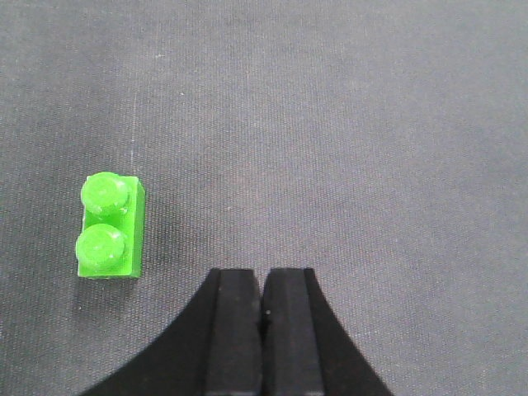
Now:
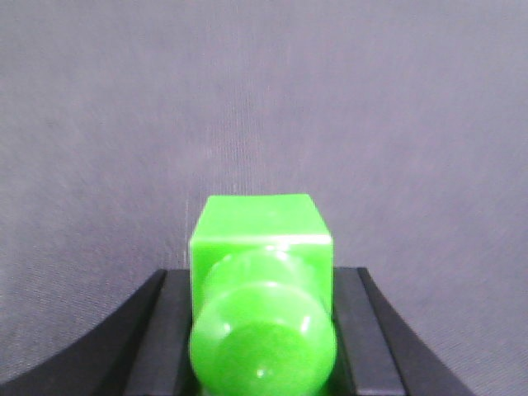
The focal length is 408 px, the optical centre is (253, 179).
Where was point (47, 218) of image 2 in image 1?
[18, 110]
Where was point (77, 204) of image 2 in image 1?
[46, 98]
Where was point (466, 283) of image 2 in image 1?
[390, 197]
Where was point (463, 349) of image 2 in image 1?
[376, 248]
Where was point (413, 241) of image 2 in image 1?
[354, 158]
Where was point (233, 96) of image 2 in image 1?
out of view
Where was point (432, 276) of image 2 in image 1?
[364, 189]
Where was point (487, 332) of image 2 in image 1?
[398, 237]
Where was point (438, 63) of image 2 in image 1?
out of view
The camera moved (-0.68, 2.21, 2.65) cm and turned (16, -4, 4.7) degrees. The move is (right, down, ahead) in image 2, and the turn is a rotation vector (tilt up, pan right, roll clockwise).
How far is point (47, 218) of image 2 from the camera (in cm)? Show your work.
In image 1: (18, 110)
Lens distortion: small
Corrected for the turn = (18, 110) rotated by (-16, 4, -4.7) degrees = (55, 243)
Disparity in y = 243 - 218 = 25 px
Pixels from centre = 243 - 179 = 64 px
Depth = (focal length * move down - pixels from centre * move ahead) / disparity = (408 * 2.21 - 64 * 2.65) / 25 = (901.68 - 169.6) / 25 = 732.08 / 25 = 29.3 cm
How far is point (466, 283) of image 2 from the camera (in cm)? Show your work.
In image 1: (390, 197)
Lens distortion: small
Corrected for the turn = (390, 197) rotated by (-16, 4, -4.7) degrees = (437, 304)
Disparity in x = 437 - 466 = -29 px
Pixels from centre = 437 - 253 = 184 px
Depth = (focal length * move right - pixels from centre * move ahead) / disparity = (408 * (-0.68) - 184 * 2.65) / (-29) = (-277.44 - 487.6) / (-29) = -765.04 / (-29) = 26.4 cm
